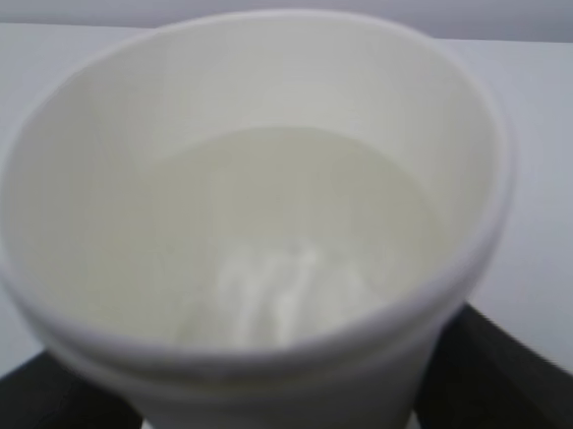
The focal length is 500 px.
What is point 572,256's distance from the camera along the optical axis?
163mm

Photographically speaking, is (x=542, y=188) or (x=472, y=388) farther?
(x=542, y=188)

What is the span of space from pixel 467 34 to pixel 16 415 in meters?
0.29

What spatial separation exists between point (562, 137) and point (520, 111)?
2.3cm

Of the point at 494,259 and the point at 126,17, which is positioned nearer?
the point at 494,259

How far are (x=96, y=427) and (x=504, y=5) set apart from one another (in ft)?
0.94

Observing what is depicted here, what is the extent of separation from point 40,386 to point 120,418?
24 mm

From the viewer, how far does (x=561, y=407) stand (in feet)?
0.22

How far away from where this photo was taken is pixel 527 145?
0.20 meters

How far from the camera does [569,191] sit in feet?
0.60

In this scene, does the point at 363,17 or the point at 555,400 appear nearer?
the point at 555,400

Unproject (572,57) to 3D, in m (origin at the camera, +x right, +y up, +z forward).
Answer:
(0.143, 0.079, 0.251)

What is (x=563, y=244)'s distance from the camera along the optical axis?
167 millimetres

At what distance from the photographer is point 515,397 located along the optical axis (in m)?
0.07

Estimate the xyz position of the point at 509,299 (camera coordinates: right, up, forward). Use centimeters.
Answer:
(6.8, -2.6, 15.4)

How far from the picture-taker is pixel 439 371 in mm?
97

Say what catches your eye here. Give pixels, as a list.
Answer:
- cup (253, 232)

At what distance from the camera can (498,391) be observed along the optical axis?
0.08 metres
